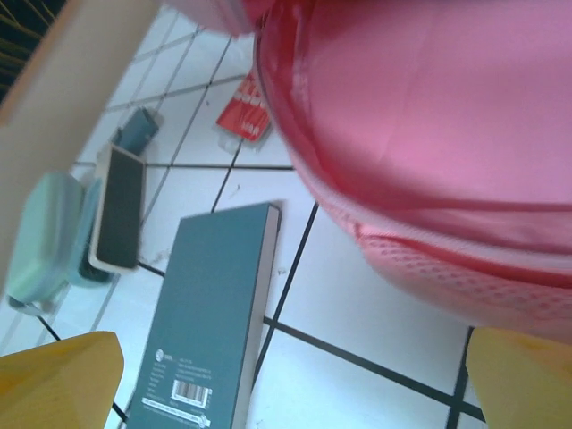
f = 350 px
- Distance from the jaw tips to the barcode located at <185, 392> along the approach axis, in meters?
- Around 0.07 m to go.
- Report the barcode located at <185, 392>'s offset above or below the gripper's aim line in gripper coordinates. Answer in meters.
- The up/down offset of the barcode located at <185, 392> from the tool axis, in the end effector's frame, is 0.11 m down.
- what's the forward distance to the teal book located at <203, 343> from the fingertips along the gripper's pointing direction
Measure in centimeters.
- Estimated 9 cm.
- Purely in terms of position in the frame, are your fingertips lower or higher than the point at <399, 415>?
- The fingertips are higher in the frame.
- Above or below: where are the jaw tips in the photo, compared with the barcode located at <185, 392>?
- The jaw tips appear above the barcode located at <185, 392> in the photo.
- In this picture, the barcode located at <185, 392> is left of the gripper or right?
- It's left for the barcode located at <185, 392>.
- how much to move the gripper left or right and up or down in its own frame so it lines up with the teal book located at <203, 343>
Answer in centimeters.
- Go 5 cm to the left and 9 cm down.
